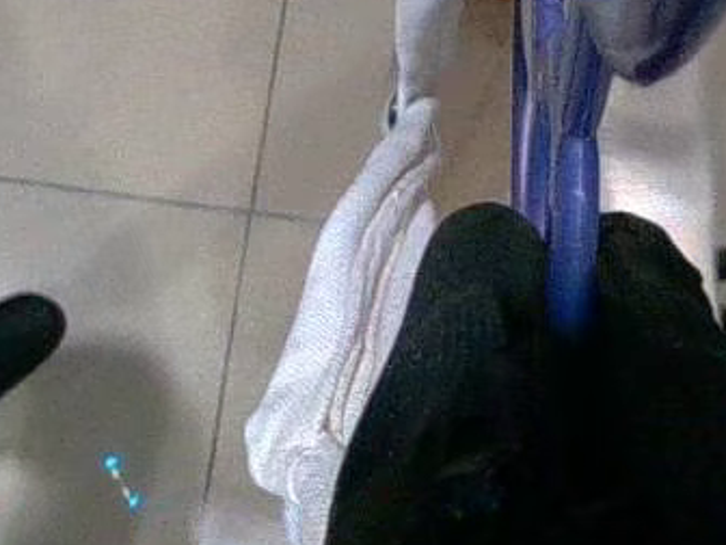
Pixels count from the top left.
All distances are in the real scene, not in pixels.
Query: How long would a straight line from the point at x=81, y=115 to the point at x=698, y=347 be?
Result: Going straight from the point at x=81, y=115 to the point at x=698, y=347 covers 32.9 in.
Query: Relative to the camera, is the point at x=698, y=347 farther off than the point at x=81, y=115?
Result: Nope.
Query: What's the depth of the point at x=668, y=262 in this frame?
Result: The point at x=668, y=262 is at a depth of 3.1 in.
Query: How far does the point at x=258, y=174 lie from the point of view of this shot?
Result: Looking through the camera, the point at x=258, y=174 is about 33.0 in away.
Query: Quick one: depth of the point at x=286, y=72?
Result: The z-distance from the camera to the point at x=286, y=72 is 33.8 in.
Query: From this vantage point, how far off is the point at x=251, y=197?
Result: Measured from the camera, the point at x=251, y=197 is 32.9 in away.
Query: How far does the camera sit from the point at x=5, y=448?
Result: The distance from the camera to the point at x=5, y=448 is 31.1 in.
